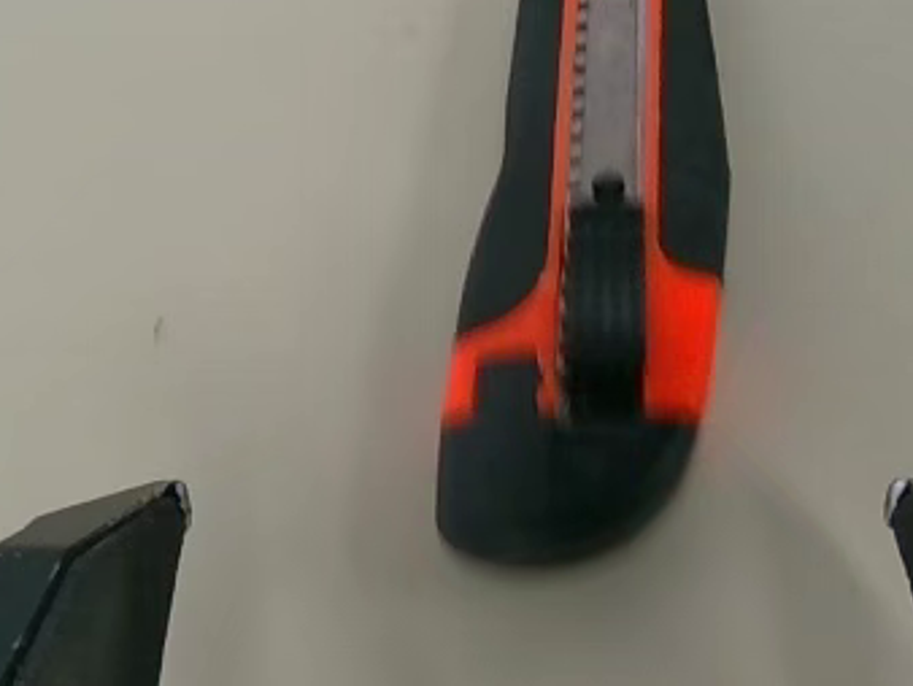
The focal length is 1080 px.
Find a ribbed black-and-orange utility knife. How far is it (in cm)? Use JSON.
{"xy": [592, 298], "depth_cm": 14.6}
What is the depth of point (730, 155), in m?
0.17
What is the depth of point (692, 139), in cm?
16.1
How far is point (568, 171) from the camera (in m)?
0.17
